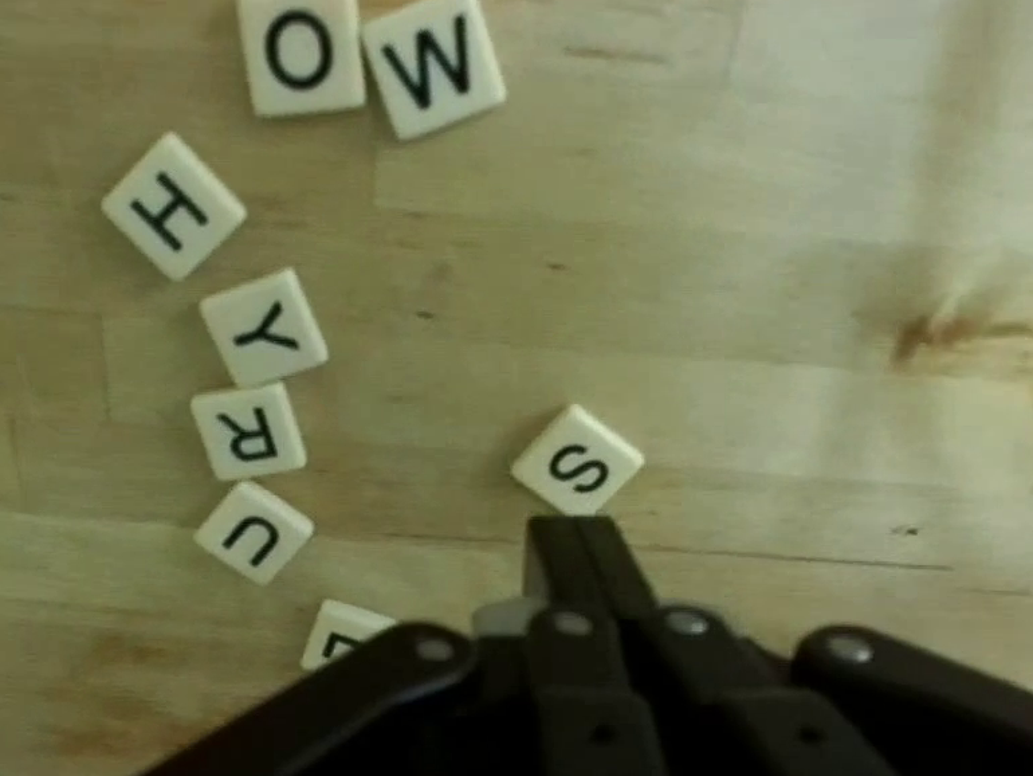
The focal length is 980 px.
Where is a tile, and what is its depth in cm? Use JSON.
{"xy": [425, 40], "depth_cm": 15.5}
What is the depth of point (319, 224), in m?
0.175
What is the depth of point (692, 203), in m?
0.168
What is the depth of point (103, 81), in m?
0.166
